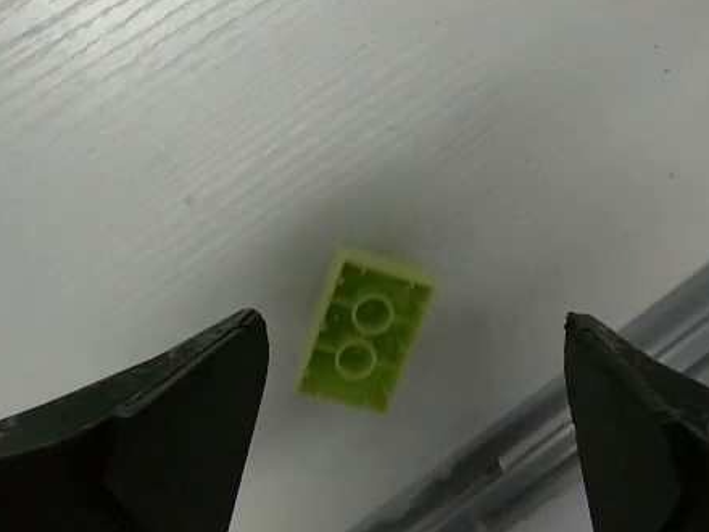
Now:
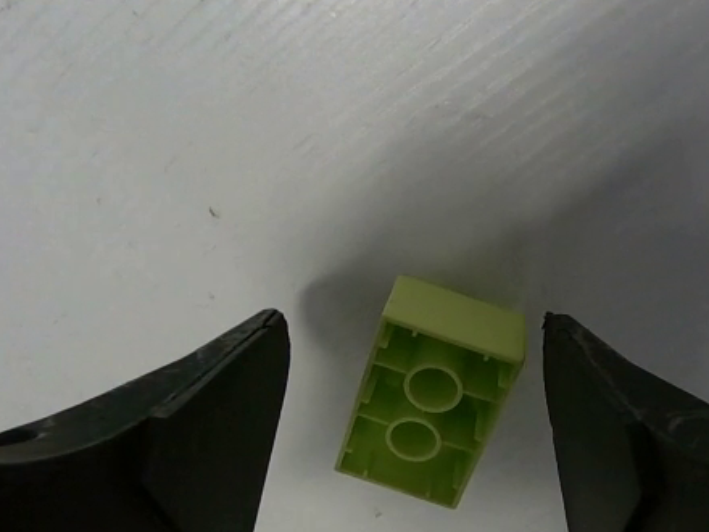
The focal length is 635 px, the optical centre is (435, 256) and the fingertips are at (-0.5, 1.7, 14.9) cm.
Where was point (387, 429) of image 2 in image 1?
[336, 355]
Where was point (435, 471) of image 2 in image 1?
[371, 386]
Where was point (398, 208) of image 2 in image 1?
[337, 192]
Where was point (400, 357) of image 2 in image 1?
[350, 293]
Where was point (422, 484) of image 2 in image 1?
[362, 397]
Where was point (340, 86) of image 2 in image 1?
[300, 105]
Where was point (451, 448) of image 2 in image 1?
[383, 366]
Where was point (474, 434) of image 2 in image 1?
[399, 351]
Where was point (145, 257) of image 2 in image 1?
[120, 236]
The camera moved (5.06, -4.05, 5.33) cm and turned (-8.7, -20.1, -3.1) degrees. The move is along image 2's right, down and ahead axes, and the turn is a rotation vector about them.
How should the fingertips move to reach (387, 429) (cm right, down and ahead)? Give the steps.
Match in image 1: (336, 355)
Lens distortion: small
Without the rotation = (336, 355) rotated by (8.7, 20.1, 3.1) degrees = (559, 258)
Parallax in x = 559 - 387 = 172 px
Pixels from centre = 559 - 435 = 124 px
Depth = (focal length × move right - pixels from centre × move ahead) / parallax = (635 × 5.06 - 124 × 5.33) / 172 = (3213.1 - 660.92) / 172 = 2552.18 / 172 = 14.8 cm
Right of the camera = (x - centre x) × depth / focal length = (387 - 435) × 14.8 / 635 = -1.1 cm
Down from the camera = (y - centre y) × depth / focal length = (429 - 256) × 14.8 / 635 = 4.0 cm
From the fingertips = (right, down, depth) - fingertips = (-1.1, 4.0, 14.8) - (-0.5, 1.7, 14.9) = (-0.6, 2.3, -0.1) cm
Would the fingertips close on that exact spot? maybe
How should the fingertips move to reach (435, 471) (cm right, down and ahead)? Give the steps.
Match in image 1: (371, 386)
Lens distortion: small
Without the rotation = (371, 386) rotated by (8.7, 20.1, 3.1) degrees = (592, 291)
Parallax in y = 291 - 471 = -180 px
Pixels from centre = 291 - 256 = 35 px
Depth = (focal length × move down - pixels from centre × move ahead) / parallax = (635 × (-4.05) - 35 × 5.33) / (-180) = (-2571.75 - 186.55) / (-180) = -2758.3 / (-180) = 15.3 cm
Right of the camera = (x - centre x) × depth / focal length = (435 - 435) × 15.3 / 635 = 0.0 cm
Down from the camera = (y - centre y) × depth / focal length = (471 - 256) × 15.3 / 635 = 5.2 cm
From the fingertips = (right, down, depth) - fingertips = (0.0, 5.2, 15.3) - (-0.5, 1.7, 14.9) = (0.5, 3.5, 0.4) cm
Would the fingertips close on that exact spot? no
